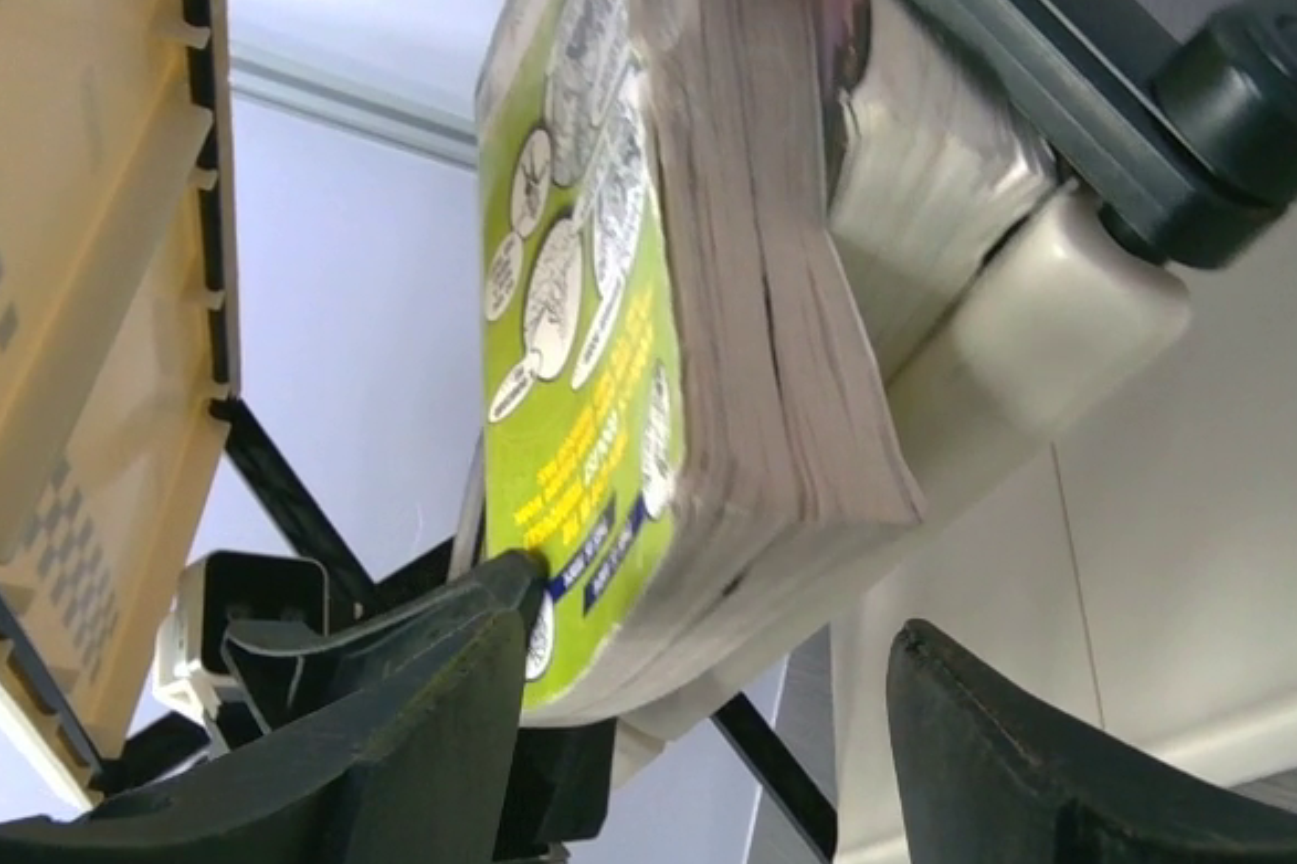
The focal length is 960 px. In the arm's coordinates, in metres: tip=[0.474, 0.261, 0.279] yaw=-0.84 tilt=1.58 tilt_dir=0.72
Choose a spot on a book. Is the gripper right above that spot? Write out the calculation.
Book: at (701, 113)
Where the gripper would land: (700, 633)
Offset right in the image ≈ 0.052 m
Offset up in the image ≈ 0.055 m
Image right, in the arm's axes = (cos(yaw), sin(yaw)) = (cos(-0.84), sin(-0.84)) = (0.667, -0.745)
Image up, in the arm's axes = (-sin(yaw), cos(yaw)) = (0.745, 0.667)
Move = offset right × image right + offset up × image up = 0.052 × (0.667, -0.745) + 0.055 × (0.745, 0.667) = (0.076, -0.002) m
New position = tip + move = (0.474, 0.261) + (0.076, -0.002) = (0.550, 0.259) m
Length of the move = √(0.076² + (-0.002)²) = 0.076 m
Lined up (within 0.02 m)? 0.076 ≥ 0.02, so no
